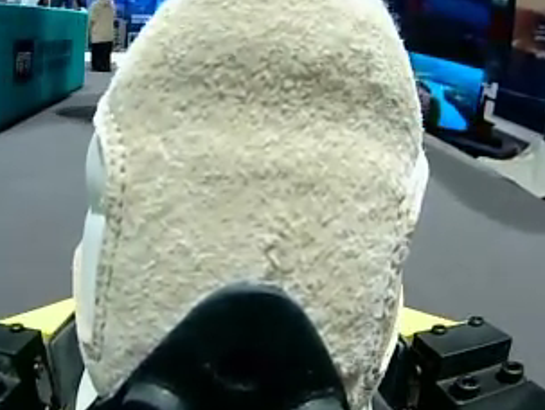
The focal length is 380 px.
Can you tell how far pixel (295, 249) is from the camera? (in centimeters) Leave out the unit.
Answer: 6.6
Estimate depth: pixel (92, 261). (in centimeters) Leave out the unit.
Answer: 6.7
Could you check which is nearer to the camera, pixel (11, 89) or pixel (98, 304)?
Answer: pixel (98, 304)
